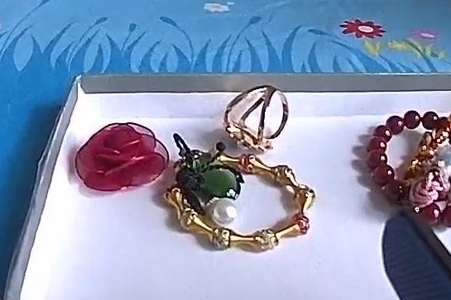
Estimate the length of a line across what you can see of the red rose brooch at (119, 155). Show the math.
Physical span: about 3.5 cm
Opposite edges: (114, 123), (125, 190)
Span in the image = sqrt((125 - 114)^2 + (190 - 123)^2) = 68 px
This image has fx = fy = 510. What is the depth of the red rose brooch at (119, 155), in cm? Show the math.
Depth = focal length * physical span / span in the image = 510 * 3.5 / 68 = 26.2 cm
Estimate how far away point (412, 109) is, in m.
0.30
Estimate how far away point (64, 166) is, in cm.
25.7
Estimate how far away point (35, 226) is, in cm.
20.8
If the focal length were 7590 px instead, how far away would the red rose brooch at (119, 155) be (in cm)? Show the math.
Depth = focal length * physical span / span in the image = 7590 * 3.5 / 68 = 390.7 cm
